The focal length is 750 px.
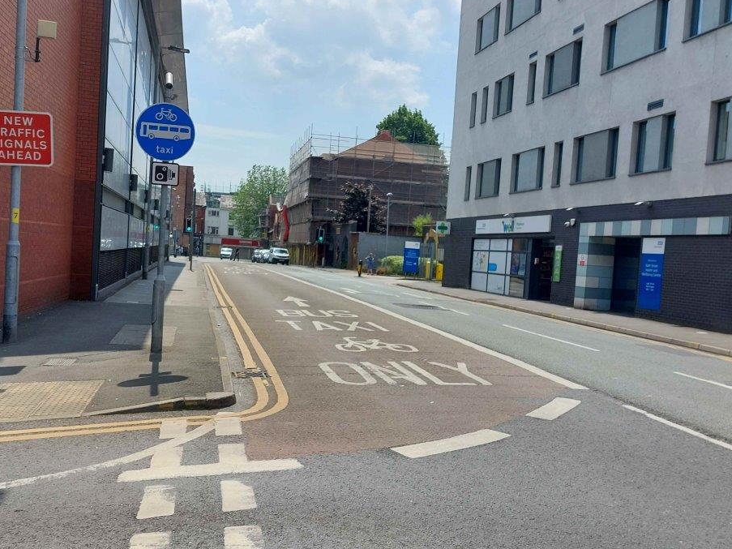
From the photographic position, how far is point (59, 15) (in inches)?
613

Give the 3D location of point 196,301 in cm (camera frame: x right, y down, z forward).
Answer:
(-475, 76, 2116)

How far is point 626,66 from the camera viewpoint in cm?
2486

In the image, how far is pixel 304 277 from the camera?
42.4m

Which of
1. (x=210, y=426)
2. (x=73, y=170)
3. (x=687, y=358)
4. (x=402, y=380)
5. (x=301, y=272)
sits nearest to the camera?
(x=210, y=426)

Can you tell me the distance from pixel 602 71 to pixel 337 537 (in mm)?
25073

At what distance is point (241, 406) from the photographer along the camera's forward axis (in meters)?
7.90

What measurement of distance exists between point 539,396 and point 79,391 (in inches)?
208

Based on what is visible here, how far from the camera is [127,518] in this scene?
14.9ft

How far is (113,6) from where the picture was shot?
63.6 ft

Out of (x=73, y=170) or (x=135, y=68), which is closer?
(x=73, y=170)

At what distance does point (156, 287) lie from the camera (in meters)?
10.6

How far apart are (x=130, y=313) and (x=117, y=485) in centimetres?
1188

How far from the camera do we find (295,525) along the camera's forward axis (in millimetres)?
4480

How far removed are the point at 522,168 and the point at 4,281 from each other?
24371 millimetres

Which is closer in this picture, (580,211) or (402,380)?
(402,380)

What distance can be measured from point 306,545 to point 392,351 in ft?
27.2

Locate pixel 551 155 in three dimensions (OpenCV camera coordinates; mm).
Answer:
(7320, -4688, 29598)

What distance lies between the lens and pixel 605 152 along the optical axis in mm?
25941

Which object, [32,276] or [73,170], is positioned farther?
[73,170]

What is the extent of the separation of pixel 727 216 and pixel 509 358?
10.6 meters

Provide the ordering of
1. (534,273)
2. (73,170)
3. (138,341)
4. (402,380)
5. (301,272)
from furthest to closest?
(301,272) → (534,273) → (73,170) → (138,341) → (402,380)

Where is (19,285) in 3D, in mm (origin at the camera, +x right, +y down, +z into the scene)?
(-6023, 201, 13163)
